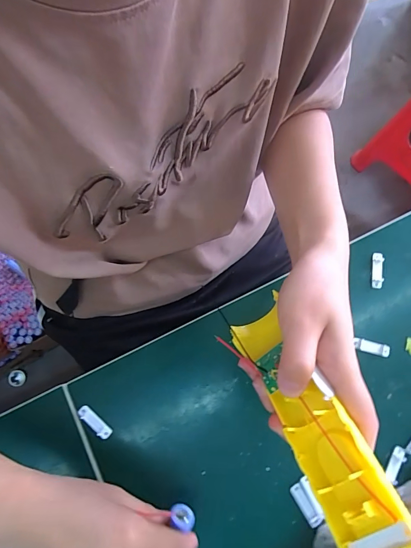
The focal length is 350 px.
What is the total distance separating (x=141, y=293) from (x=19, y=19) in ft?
0.994

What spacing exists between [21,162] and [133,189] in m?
0.079

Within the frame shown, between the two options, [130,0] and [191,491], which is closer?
[130,0]

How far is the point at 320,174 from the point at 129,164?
17.2 cm

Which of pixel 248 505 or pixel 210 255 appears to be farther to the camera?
pixel 210 255

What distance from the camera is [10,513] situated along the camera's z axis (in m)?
0.224

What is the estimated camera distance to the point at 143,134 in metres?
0.243

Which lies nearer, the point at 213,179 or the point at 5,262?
the point at 213,179

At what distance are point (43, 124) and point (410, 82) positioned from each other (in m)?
1.592

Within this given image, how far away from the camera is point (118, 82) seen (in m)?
0.204

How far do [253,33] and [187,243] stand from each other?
0.203 m

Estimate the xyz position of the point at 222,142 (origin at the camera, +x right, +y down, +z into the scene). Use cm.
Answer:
(1.4, -11.0, 29.6)

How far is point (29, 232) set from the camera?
279mm

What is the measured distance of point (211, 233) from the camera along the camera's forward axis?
37.9cm

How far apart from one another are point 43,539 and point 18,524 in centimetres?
1.9

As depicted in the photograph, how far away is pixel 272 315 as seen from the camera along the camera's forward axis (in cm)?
28.9

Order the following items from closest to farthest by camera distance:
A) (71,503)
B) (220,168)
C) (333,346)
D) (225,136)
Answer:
(333,346) → (71,503) → (225,136) → (220,168)

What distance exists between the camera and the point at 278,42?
0.239 metres

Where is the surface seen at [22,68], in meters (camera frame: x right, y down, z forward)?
(-0.091, -0.103, 0.177)

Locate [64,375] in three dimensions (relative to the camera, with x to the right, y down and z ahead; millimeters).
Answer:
(-440, 318, 1104)

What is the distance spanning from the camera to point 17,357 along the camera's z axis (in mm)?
954

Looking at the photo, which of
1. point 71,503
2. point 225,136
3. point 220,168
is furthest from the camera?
point 220,168

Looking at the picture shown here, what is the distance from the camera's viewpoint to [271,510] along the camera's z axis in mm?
325
